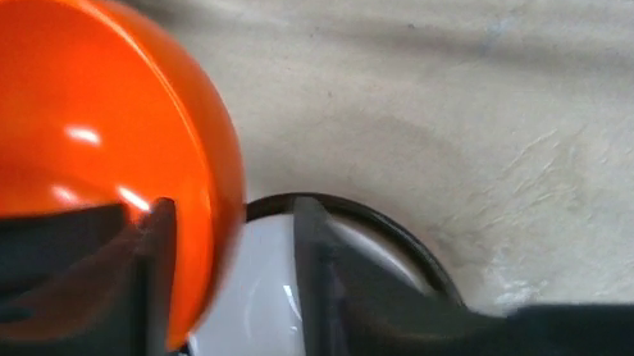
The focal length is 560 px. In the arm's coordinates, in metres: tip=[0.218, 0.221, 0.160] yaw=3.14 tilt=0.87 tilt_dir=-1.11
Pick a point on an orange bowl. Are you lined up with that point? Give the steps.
Orange bowl: pixel (81, 119)
Where the gripper would land if lowered vertically: (235, 208)
Offset right in the image ≈ -0.068 m
Offset up in the image ≈ 0.020 m
Image right, in the arm's axes = (cos(yaw), sin(yaw)) = (cos(3.14), sin(3.14)) = (-1.000, 0.002)
Image up, in the arm's axes = (-sin(yaw), cos(yaw)) = (-0.002, -1.000)
Move = offset right * image right + offset up * image up = -0.068 * (-1.000, 0.002) + 0.020 * (-0.002, -1.000) = (0.068, -0.020) m
New position = tip + move = (0.218, 0.221) + (0.068, -0.020) = (0.286, 0.201) m
Distance to move = sqrt(0.068^2 + (-0.020)^2) = 0.071 m
Lined up (within 0.02 m)? 0.071 >= 0.02, so no
